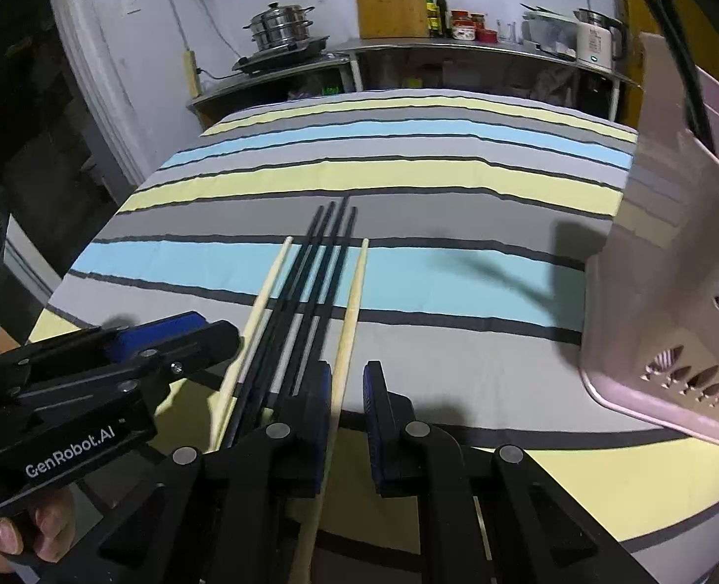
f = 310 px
Depth check: is the striped cloth near 422,171 in front of point 359,104 from the camera's point of view?
[1] No
[2] Yes
2
Could you tell me how far apart point 222,76 and the striped cloth near 422,171 really are?
[1] 152.5 centimetres
[2] 285.3 centimetres
1
How much farther off is point 557,150 than point 441,256?
[1] 6.6 centimetres
[2] 3.6 centimetres
[3] 2.0 centimetres
1
Looking at this photo, what's the depth of point 222,76?
[1] 209.0 centimetres
[2] 112.9 centimetres
2
Say which is nearer to the lens: point 422,57 or point 186,425.
[1] point 186,425
[2] point 422,57
1
What distance is point 360,517 from the camera at?
[1] 18.7 centimetres
[2] 9.0 centimetres
2
